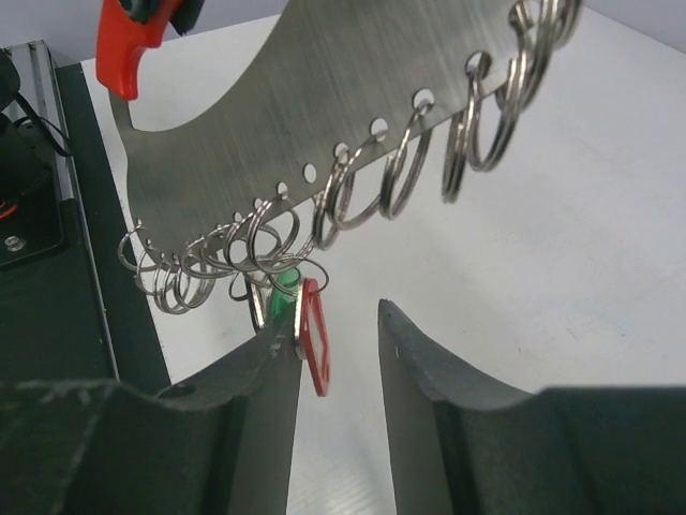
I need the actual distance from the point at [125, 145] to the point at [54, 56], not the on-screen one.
24.8in
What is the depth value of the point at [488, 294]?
12.7in
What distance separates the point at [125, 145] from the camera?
5.3in
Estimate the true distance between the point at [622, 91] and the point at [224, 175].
22.1in
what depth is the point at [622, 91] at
19.6in
